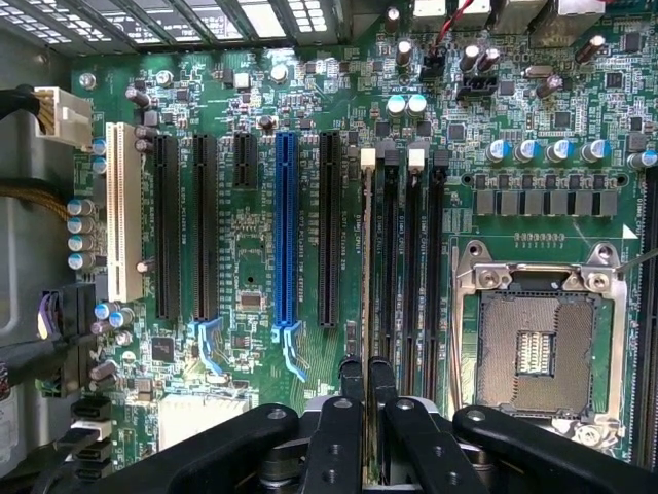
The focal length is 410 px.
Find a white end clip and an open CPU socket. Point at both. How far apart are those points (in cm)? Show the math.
White end clip: at (367, 157), depth ≈ 17.3 cm
Open CPU socket: at (534, 350), depth ≈ 18.5 cm
Gap across the image ≈ 11.6 cm
Depth gap = 18.5 − 17.3 = 1.2 cm
Distance = √(gap across the image² + depth gap²) = √(11.6² + 1.2²) = 11.7 cm
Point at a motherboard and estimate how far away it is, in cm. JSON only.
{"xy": [246, 289], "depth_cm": 20.2}
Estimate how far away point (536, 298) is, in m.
0.18
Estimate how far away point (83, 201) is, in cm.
20.3
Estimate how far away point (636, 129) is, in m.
0.17
